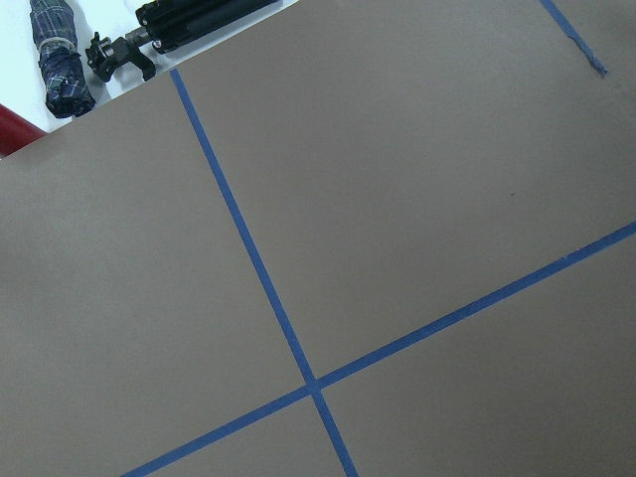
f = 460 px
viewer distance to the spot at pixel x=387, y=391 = 43.3 cm.
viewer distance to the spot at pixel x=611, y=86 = 46.4 cm.
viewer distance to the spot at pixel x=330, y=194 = 48.5 cm.
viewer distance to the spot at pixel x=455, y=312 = 43.9 cm.
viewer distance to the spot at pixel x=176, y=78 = 54.7 cm.
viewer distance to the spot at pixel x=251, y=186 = 50.1 cm.
